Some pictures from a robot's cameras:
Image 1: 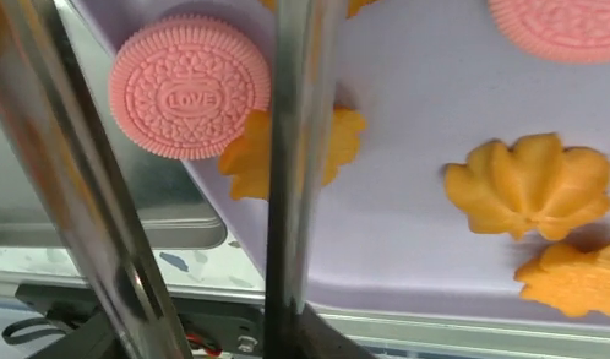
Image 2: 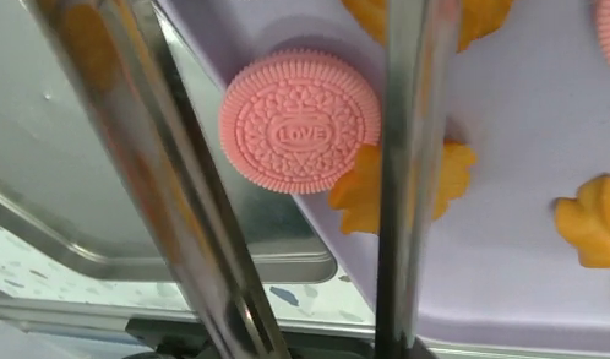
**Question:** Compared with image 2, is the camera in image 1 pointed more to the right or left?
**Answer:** right

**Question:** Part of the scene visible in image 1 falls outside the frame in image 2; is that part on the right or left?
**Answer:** right

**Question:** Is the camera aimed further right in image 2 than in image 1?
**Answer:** no

